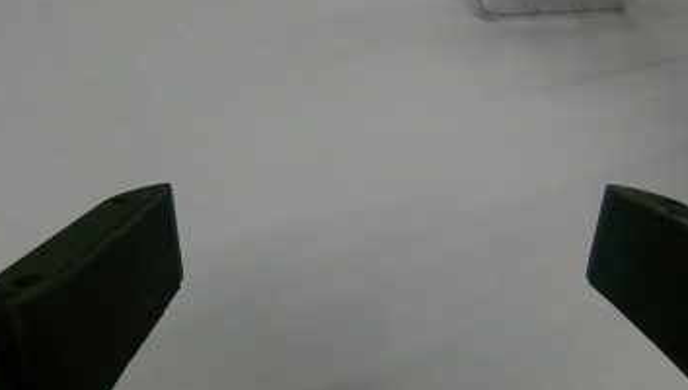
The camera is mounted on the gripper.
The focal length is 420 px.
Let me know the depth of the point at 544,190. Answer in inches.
8.0
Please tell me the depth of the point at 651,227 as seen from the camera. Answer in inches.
3.1
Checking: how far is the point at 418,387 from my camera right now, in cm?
14.4
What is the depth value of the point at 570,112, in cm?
24.0
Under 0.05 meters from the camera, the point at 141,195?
no
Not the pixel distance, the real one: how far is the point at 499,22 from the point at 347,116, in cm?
15.2
